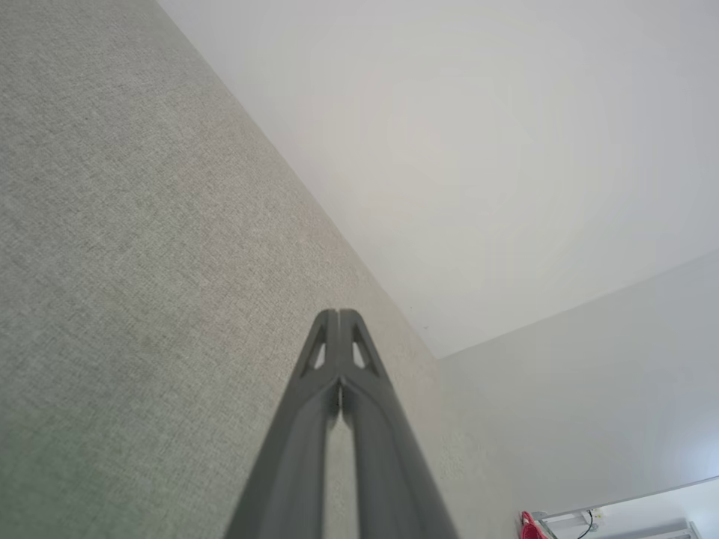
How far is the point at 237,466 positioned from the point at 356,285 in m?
0.256

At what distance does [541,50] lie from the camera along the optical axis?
1.716 feet

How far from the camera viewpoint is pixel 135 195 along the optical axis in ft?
0.660

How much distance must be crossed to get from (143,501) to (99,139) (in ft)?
0.618

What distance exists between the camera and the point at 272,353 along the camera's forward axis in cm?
23.1

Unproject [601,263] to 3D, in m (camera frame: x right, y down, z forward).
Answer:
(0.453, -0.010, 0.694)

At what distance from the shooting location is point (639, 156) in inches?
23.33

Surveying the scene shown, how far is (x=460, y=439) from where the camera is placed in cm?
44.8

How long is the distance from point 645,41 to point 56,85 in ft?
2.209

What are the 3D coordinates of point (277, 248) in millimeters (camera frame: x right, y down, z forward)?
(-67, -17, 298)

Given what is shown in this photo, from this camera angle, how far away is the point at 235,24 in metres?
0.514

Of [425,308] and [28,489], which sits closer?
[28,489]

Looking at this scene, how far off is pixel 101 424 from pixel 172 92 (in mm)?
264

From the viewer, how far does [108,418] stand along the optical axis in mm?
138

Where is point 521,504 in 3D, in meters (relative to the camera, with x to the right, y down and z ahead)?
(0.255, 0.369, 0.557)

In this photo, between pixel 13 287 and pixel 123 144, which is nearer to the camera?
pixel 13 287

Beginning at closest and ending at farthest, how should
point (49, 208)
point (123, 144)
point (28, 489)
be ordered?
point (28, 489), point (49, 208), point (123, 144)

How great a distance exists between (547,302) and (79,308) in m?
0.773

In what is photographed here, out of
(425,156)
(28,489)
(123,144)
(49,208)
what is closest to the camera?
(28,489)

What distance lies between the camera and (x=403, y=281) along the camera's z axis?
0.724 m

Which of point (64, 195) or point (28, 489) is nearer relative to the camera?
point (28, 489)

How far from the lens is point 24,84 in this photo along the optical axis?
0.178m

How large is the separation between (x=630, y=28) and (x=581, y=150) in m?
0.166
